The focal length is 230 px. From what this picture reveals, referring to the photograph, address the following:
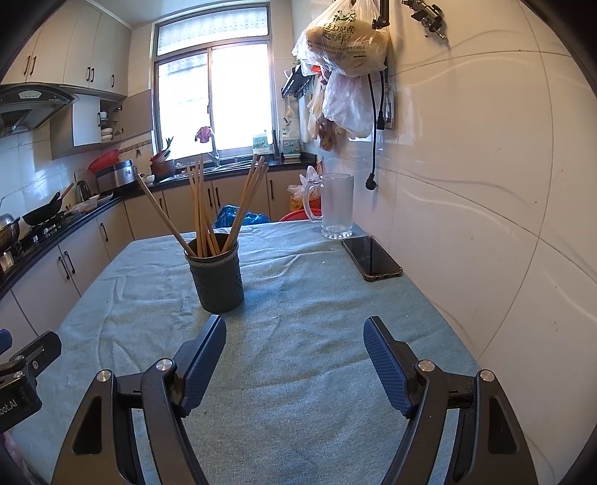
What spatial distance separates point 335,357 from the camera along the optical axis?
255 millimetres

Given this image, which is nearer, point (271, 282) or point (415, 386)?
point (415, 386)

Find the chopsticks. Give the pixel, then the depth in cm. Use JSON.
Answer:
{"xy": [203, 209], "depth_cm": 32.8}

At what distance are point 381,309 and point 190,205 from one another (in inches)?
57.43

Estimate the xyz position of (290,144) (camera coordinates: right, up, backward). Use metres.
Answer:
(-0.030, 0.924, -1.717)

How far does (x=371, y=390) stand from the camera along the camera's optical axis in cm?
20.9

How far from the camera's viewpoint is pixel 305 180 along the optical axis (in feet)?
4.02

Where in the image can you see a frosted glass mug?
(336,205)

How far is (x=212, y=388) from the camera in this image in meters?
0.22

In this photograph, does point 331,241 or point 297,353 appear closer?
point 297,353

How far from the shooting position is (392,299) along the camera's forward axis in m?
0.34

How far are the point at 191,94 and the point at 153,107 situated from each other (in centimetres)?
37.7

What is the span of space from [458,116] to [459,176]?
126 mm

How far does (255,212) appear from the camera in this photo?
5.034 feet

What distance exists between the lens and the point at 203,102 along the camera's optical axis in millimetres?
1612

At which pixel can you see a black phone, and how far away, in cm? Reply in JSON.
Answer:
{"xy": [371, 257], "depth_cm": 44.3}

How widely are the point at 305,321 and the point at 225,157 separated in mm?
1884

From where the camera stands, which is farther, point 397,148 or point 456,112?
point 397,148

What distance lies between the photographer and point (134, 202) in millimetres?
1331

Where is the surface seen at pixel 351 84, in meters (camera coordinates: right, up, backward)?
(0.188, 0.570, -0.577)
